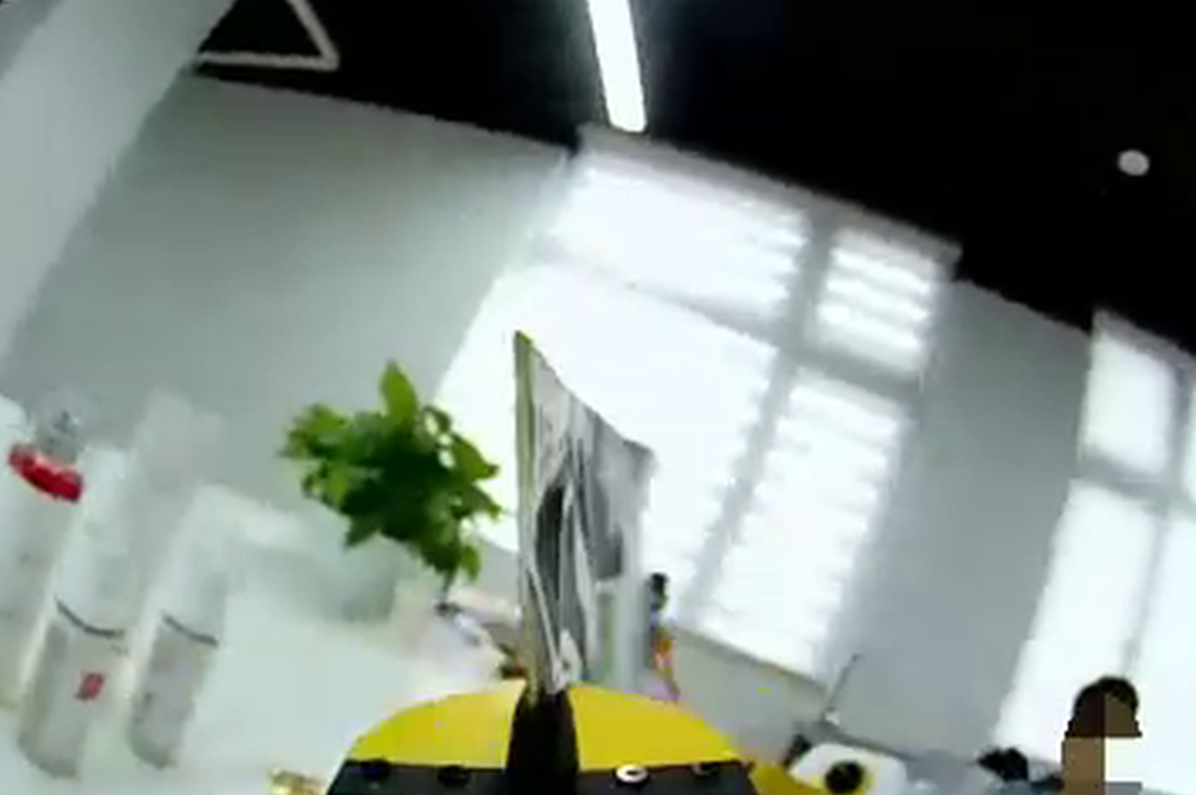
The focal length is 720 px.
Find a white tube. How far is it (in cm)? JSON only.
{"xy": [96, 638], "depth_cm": 25.0}
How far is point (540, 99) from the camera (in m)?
3.142
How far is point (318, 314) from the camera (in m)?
2.934
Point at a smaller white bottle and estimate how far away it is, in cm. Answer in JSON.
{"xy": [186, 655], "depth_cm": 31.5}
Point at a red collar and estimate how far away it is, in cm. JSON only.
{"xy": [45, 476], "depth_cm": 27.3}
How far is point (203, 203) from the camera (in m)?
3.329
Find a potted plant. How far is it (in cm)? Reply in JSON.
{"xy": [399, 486], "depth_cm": 103.7}
